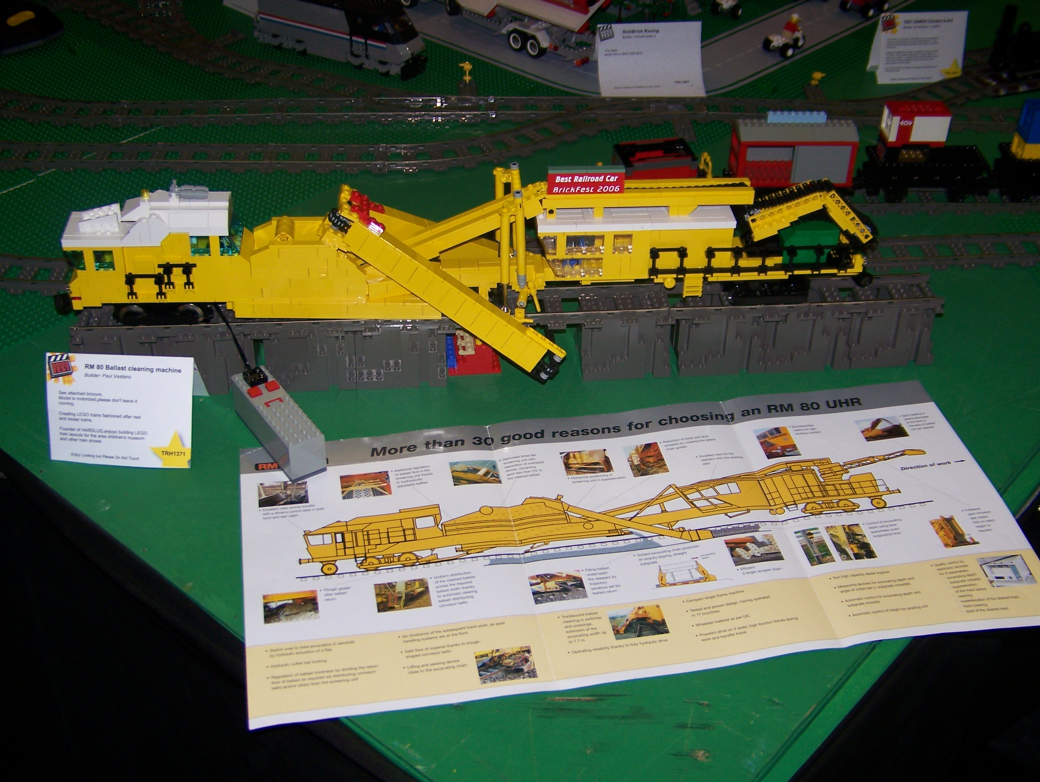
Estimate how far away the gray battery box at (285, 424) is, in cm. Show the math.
Endpoints: (240, 373), (318, 472)
Physical span ≈ 10.7 cm
Apparent span = sqrt((318 - 240)^2 + (472 - 373)^2) = 126 px
Focal length ≈ 1200 px
Distance = focal length * physical span / apparent span = 1200 * 10.7 / 126 = 101.9 cm
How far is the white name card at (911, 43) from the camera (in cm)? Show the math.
Endpoints: (871, 48), (964, 48)
Physical span ≈ 13.0 cm
Apparent span = 964 - 871 = 93 px
Distance = focal length * physical span / apparent span = 1200 * 13.0 / 93 = 167.7 cm
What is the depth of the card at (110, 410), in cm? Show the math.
Endpoints: (47, 410), (192, 410)
Physical span ≈ 12.2 cm
Apparent span = 192 - 47 = 145 px
Distance = focal length * physical span / apparent span = 1200 * 12.2 / 145 = 101.0 cm
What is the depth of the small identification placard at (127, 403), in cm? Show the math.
Endpoints: (47, 407), (192, 407)
Physical span ≈ 12.2 cm
Apparent span = 192 - 47 = 145 px
Distance = focal length * physical span / apparent span = 1200 * 12.2 / 145 = 101.0 cm
